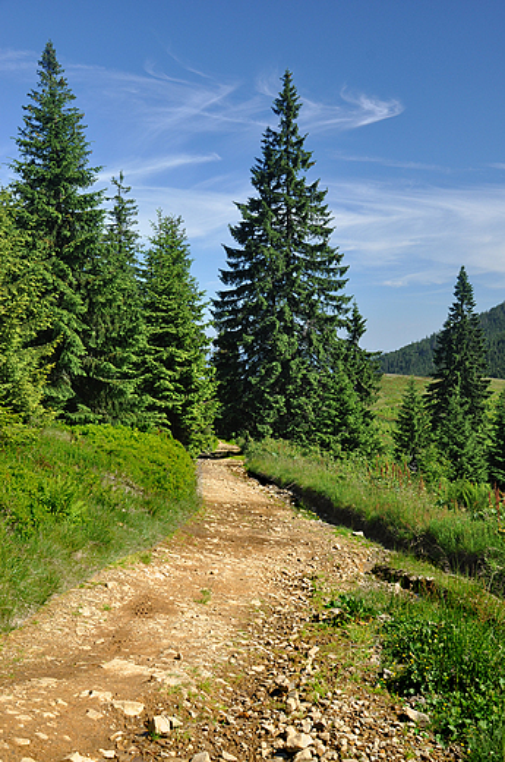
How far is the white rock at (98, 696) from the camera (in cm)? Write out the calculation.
Edge pixels: (80, 693), (112, 698)
Actual size ≈ 26.2 cm
Size in pixels = sqrt((112 - 80)^2 + (698 - 693)^2) = 32 px
Focal length ≈ 460 px
Distance = focal length * actual size / size in pixels = 460 * 26.2 / 32 = 376.6 cm
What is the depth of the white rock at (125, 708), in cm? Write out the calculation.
Edge pixels: (111, 704), (144, 707)
Actual size ≈ 25.6 cm
Size in pixels = sqrt((144 - 111)^2 + (707 - 704)^2) = 33 px
Distance = focal length * actual size / size in pixels = 460 * 25.6 / 33 = 356.8 cm
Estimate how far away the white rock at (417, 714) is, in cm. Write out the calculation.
Edge pixels: (403, 710), (429, 721)
Actual size ≈ 22.3 cm
Size in pixels = sqrt((429 - 403)^2 + (721 - 710)^2) = 28 px
Distance = focal length * actual size / size in pixels = 460 * 22.3 / 28 = 366.4 cm
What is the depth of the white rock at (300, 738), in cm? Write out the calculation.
Edge pixels: (285, 742), (312, 742)
Actual size ≈ 20.1 cm
Size in pixels = 312 - 285 = 27 px
Distance = focal length * actual size / size in pixels = 460 * 20.1 / 27 = 342.4 cm
